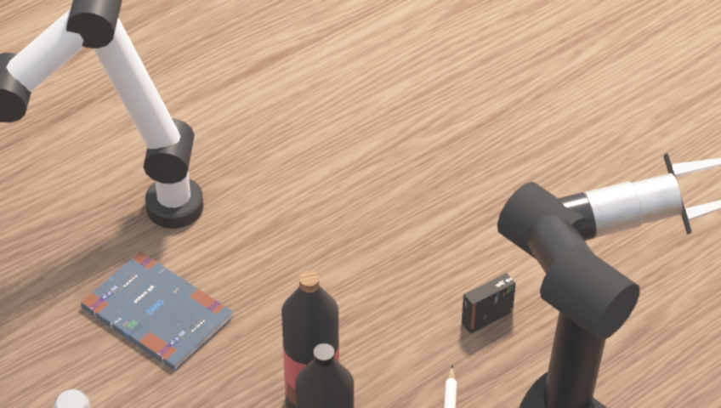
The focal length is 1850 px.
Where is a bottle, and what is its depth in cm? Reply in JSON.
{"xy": [307, 328], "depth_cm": 280.0}
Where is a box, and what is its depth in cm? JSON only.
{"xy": [488, 303], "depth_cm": 306.6}
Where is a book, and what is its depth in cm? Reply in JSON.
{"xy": [157, 310], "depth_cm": 311.1}
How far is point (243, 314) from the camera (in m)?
3.13
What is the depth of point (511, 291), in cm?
308.2
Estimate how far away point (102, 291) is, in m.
3.14
